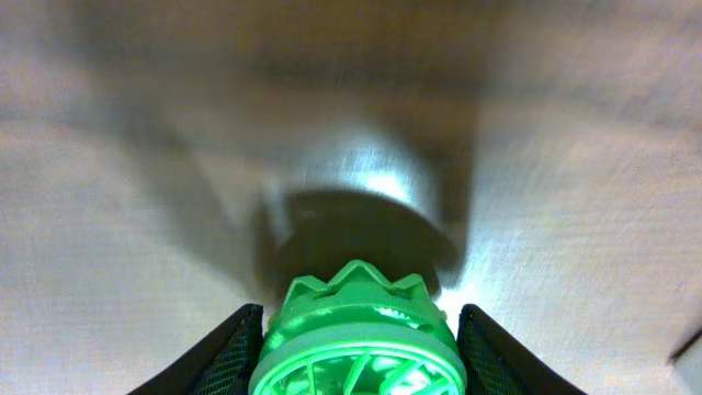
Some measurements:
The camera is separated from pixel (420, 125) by 7.0 centimetres.
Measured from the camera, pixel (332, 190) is 7.8 centimetres away.
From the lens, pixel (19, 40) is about 5.8 centimetres away.
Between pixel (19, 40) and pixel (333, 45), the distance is 5.2 centimetres.
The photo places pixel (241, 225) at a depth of 8.4 centimetres.
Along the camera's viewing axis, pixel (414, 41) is 6.1 centimetres out.
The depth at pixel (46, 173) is 7.3 centimetres.
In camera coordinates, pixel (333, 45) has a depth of 6.0 centimetres.
